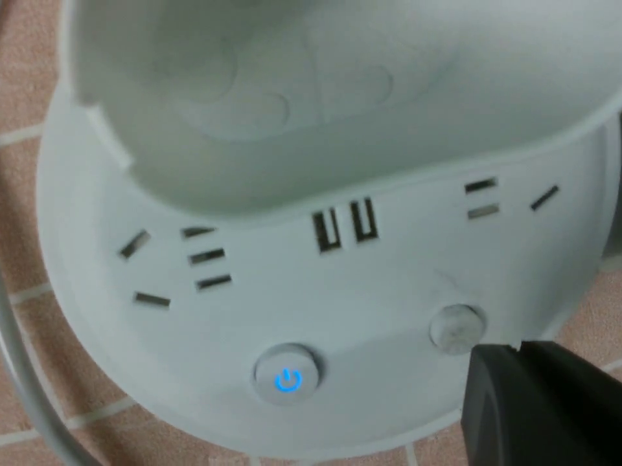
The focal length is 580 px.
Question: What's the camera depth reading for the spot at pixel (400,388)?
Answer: 14.9 cm

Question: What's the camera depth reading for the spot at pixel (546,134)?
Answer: 7.6 cm

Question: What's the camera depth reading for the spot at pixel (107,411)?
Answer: 17.1 cm

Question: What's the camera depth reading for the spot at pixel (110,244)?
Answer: 12.7 cm

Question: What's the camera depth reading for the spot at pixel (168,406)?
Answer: 14.3 cm

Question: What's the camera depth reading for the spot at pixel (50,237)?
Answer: 12.9 cm

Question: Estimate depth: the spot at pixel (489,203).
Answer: 13.8 cm

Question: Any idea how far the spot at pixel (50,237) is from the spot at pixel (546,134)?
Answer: 10.3 cm

